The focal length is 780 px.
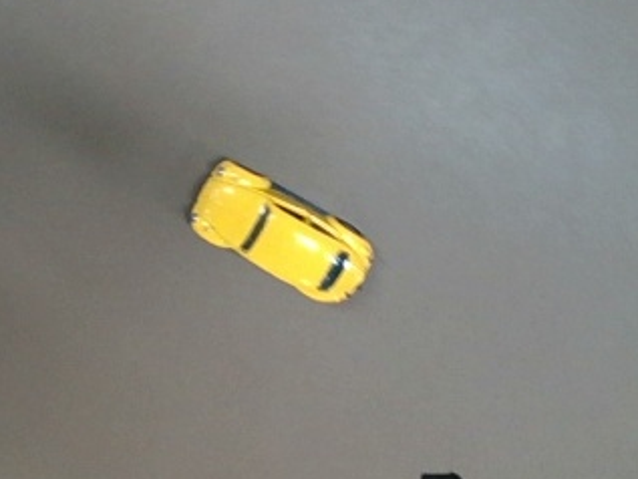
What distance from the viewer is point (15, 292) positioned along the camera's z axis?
46.1 centimetres

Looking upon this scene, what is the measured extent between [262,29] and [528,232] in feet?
0.626

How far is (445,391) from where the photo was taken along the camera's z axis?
48.2cm

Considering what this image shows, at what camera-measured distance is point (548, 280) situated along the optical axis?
0.468 metres

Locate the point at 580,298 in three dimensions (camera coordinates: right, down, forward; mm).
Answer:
(151, 34, 471)

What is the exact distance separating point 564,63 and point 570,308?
0.142 meters

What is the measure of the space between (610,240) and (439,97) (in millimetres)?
129

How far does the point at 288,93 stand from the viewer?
17.28 inches

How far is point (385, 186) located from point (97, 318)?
191 millimetres

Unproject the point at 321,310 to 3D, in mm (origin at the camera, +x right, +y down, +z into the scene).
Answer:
(0, 42, 469)

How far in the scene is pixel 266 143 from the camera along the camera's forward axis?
445 mm

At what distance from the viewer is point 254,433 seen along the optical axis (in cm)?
48.8

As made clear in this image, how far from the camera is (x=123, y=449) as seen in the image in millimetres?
486

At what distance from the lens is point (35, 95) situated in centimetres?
43.2

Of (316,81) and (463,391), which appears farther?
(463,391)

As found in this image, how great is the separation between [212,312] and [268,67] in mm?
150

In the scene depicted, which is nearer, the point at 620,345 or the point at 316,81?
the point at 316,81

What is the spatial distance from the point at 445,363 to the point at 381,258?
0.076 m

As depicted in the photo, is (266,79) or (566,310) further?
(566,310)

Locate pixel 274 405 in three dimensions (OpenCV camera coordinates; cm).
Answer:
(-2.8, 10.2, 48.4)

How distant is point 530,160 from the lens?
1.471 feet
